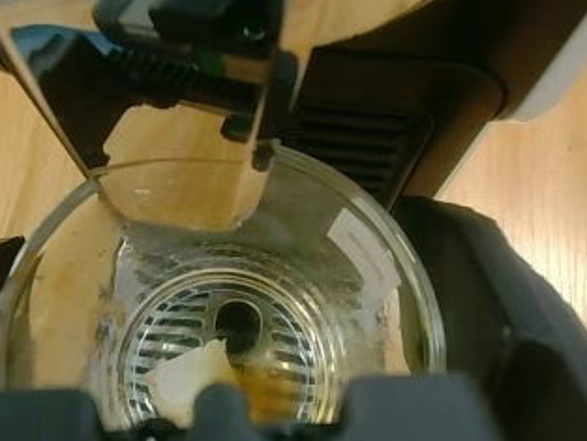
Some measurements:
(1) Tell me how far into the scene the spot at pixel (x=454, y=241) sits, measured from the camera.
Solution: 10.6 centimeters
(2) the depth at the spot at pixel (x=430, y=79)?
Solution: 9.3 centimeters
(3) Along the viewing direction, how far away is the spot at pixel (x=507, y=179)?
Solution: 22.6 centimeters
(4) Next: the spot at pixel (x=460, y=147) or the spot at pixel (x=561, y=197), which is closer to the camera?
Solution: The spot at pixel (x=460, y=147)
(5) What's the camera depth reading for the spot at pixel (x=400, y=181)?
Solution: 11.9 centimeters
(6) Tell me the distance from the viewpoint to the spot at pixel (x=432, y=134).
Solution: 10.5 centimeters
